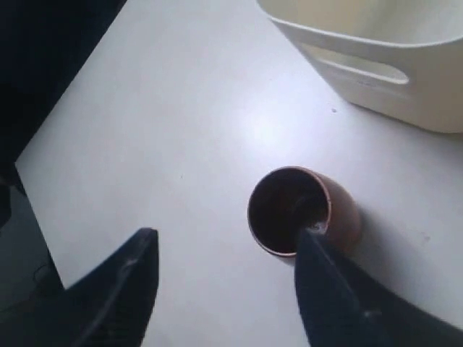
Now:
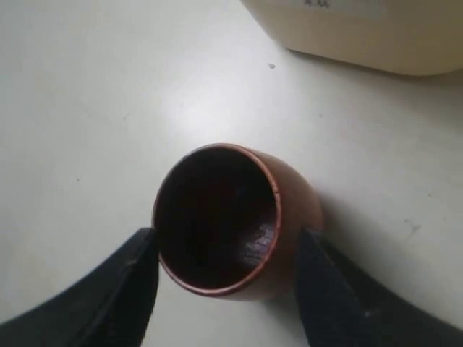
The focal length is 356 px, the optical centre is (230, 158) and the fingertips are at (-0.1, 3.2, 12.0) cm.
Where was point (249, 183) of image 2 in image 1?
[310, 195]
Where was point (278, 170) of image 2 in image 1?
[332, 187]
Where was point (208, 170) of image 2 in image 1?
[283, 182]
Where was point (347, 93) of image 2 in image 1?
[391, 139]
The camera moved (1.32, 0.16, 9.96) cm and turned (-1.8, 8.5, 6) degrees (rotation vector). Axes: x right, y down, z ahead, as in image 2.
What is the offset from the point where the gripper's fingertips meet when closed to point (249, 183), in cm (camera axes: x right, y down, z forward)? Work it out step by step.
In image 1: (310, 195)
Lens distortion: small, but the parallax is too slight for a reliable depth
Depth ≈ 20.9 cm
Right of the camera = (x − centre x) × depth ÷ focal length = (249 − 230) × 20.9 ÷ 356 = 1.1 cm
Down from the camera = (y − centre y) × depth ÷ focal length = (183 − 158) × 20.9 ÷ 356 = 1.5 cm
From the fingertips = (right, down, depth) − fingertips = (1.1, 1.5, 20.9) − (-0.1, 3.2, 12.0) = (1.2, -1.7, 8.9) cm
If I closed now, would that point be between the fingertips? no
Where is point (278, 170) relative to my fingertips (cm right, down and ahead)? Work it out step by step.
In image 1: (332, 187)
Lens distortion: small
Corrected for the turn = (332, 187) rotated by (1.8, -8.5, -6) degrees = (279, 167)
Shift in y = 167 − 170 = -3 px, too small to triangulate
Depth ≈ 16.1 cm
Right of the camera = (x − centre x) × depth ÷ focal length = (278 − 230) × 16.1 ÷ 356 = 2.2 cm
Down from the camera = (y − centre y) × depth ÷ focal length = (170 − 158) × 16.1 ÷ 356 = 0.5 cm
From the fingertips = (right, down, depth) − fingertips = (2.2, 0.5, 16.1) − (-0.1, 3.2, 12.0) = (2.3, -2.7, 4.1) cm
If I closed now, would that point be between the fingertips? no
